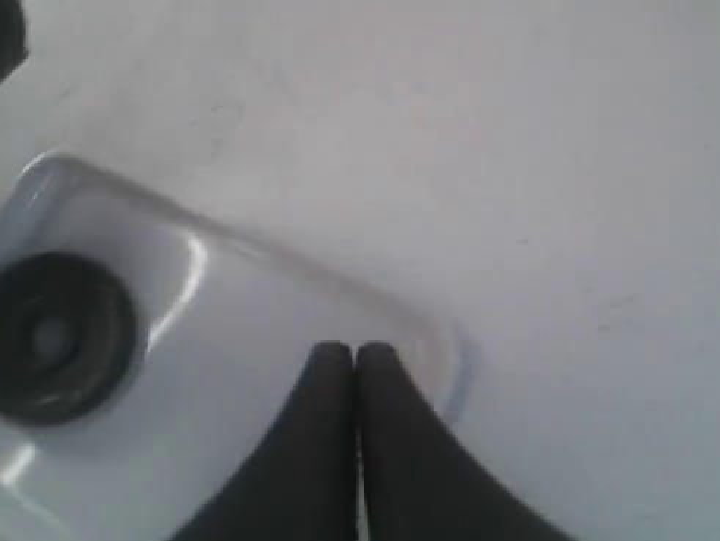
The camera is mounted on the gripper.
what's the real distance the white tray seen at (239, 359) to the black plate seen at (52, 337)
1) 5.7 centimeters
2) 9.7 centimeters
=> 2
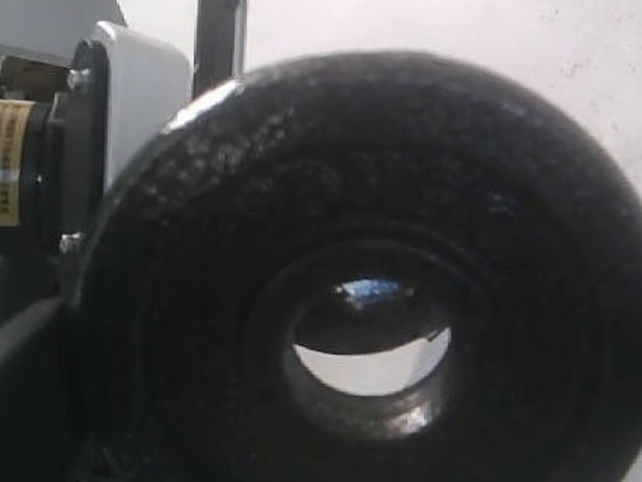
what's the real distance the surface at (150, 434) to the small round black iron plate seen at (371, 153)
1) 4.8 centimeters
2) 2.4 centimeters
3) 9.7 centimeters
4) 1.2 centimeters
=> 1
